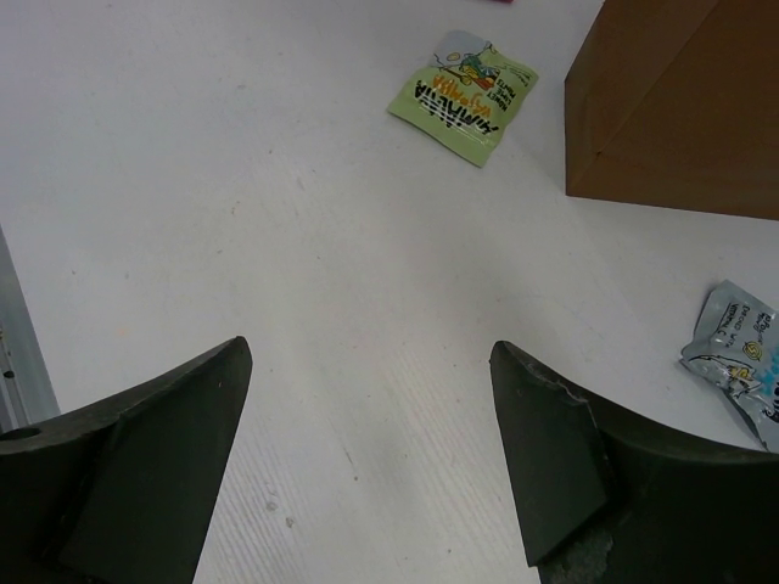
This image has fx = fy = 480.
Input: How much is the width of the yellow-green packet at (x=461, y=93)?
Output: 8.4 cm
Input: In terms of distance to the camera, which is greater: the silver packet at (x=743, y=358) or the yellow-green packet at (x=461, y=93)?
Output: The yellow-green packet
